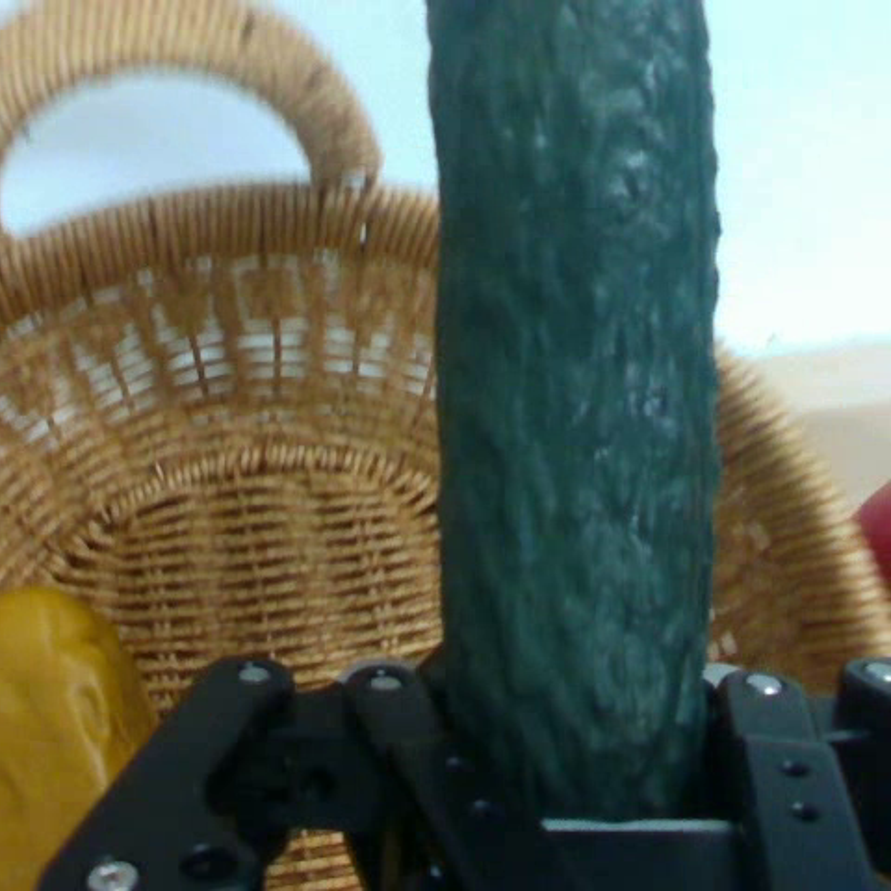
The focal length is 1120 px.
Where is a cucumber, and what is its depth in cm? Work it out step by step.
Location: (572, 106)
Edge pixels: (438, 412), (713, 406)
Apparent size = √((713 - 438)² + (412 - 406)²) = 275 px
Actual size ≈ 3.0 cm
Depth = focal length × actual size / apparent size = 1120 × 3.0 / 275 = 12.2 cm
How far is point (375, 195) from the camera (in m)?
0.274
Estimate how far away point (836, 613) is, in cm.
23.6
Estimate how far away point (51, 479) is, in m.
0.314
